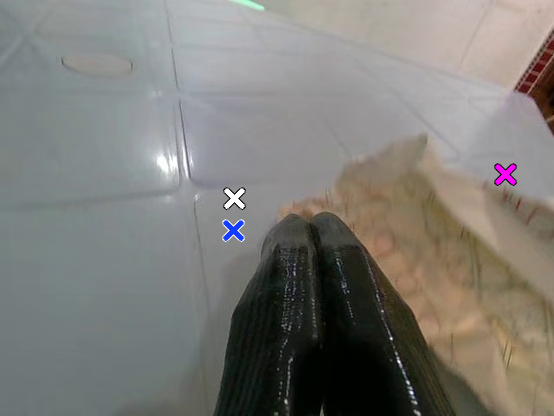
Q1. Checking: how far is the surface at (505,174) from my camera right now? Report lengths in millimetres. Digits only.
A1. 267

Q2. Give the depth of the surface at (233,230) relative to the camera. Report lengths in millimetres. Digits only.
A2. 141

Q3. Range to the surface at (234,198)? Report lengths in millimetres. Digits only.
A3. 158

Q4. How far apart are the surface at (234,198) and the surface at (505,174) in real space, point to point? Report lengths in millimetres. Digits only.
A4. 224

